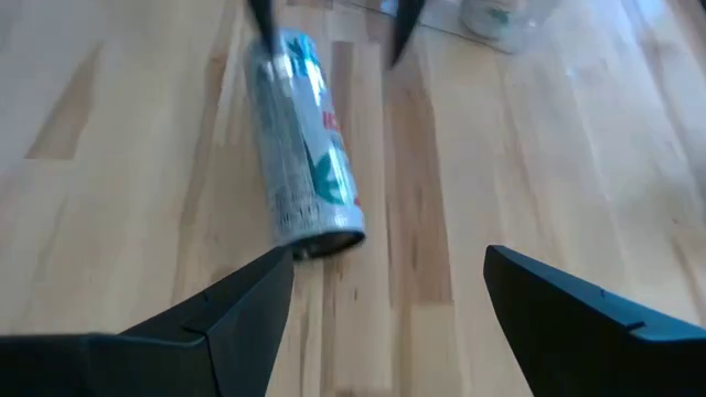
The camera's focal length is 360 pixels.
The forward offset of the can at [303, 145] from the gripper's fingertips along the tool axis is 4 inches.
In the wrist camera image, pointing straight at the can at [303, 145] requires the gripper to move up.
